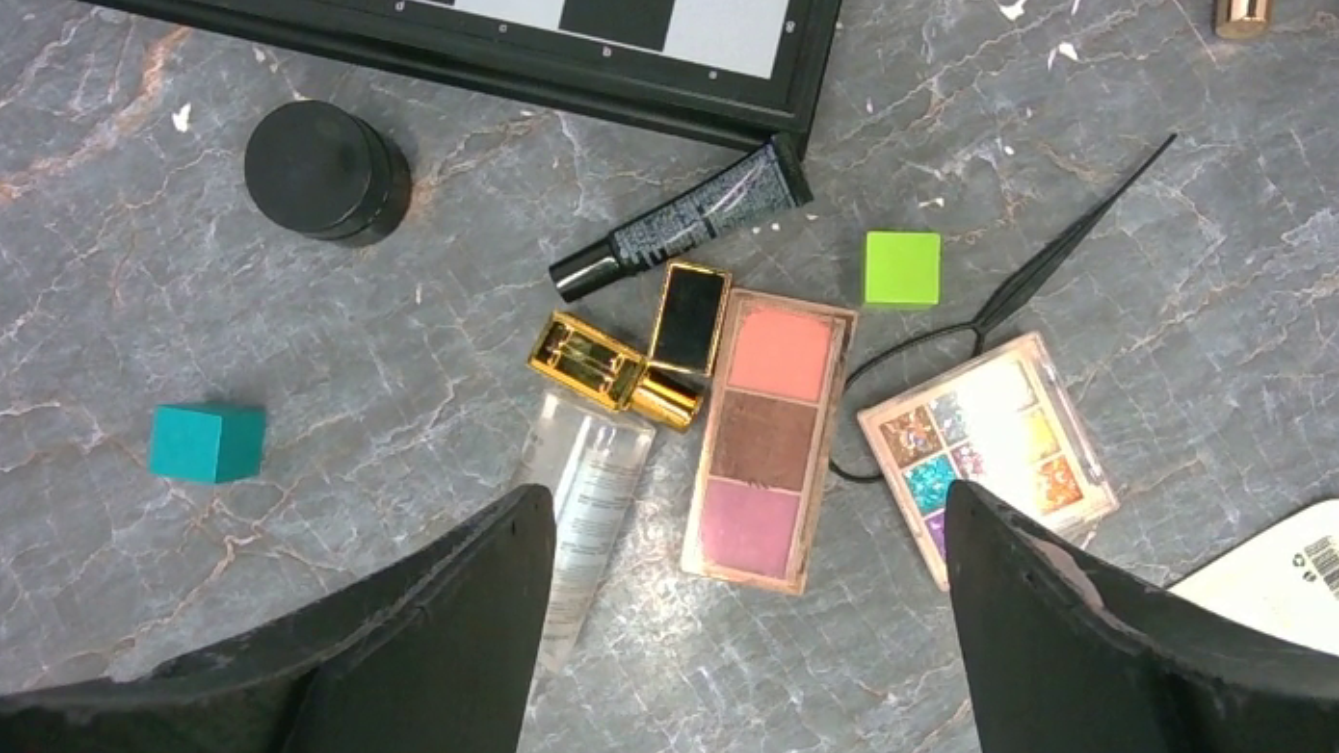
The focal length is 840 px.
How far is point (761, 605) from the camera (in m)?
0.31
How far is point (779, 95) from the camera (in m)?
0.27
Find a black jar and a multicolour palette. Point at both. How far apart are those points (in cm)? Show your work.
Black jar: pixel (326, 170), depth ≈ 28.0 cm
Multicolour palette: pixel (987, 451), depth ≈ 30.1 cm
Gap across the image ≈ 24.9 cm
Depth gap = 30.1 - 28.0 = 2.1 cm
Total distance = √(gap across the image² + depth gap²) = √(24.9² + 2.1²) = 25.0 cm
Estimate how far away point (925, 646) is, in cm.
31.0
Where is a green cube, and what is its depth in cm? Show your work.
Location: (902, 266)
Edges: (864, 269), (941, 269)
Apparent size = 941 - 864 = 77 px
Physical size ≈ 2.6 cm
Depth = focal length × physical size / apparent size = 840 × 2.6 / 77 = 28.4 cm
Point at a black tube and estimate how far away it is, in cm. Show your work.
Location: (688, 220)
Edges: (549, 274), (799, 165)
Apparent size = √((799 - 549)² + (274 - 165)²) = 273 px
Physical size ≈ 9.7 cm
Depth = focal length × physical size / apparent size = 840 × 9.7 / 273 = 29.8 cm
